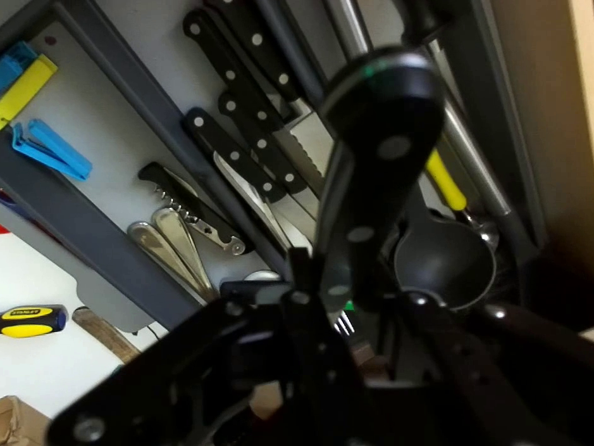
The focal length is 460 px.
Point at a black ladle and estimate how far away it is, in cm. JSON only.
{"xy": [443, 254], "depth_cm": 43.1}
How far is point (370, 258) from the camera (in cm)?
13.5
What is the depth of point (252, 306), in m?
0.125
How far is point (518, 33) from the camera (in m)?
0.313
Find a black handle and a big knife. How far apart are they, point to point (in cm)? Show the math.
Black handle: pixel (252, 19), depth ≈ 31.3 cm
Big knife: pixel (305, 140), depth ≈ 36.9 cm
Difference across the image ≈ 8.3 cm
Depth difference = 36.9 - 31.3 = 5.6 cm
Distance = √(difference across the image² + depth difference²) = √(8.3² + 5.6²) = 10.0 cm
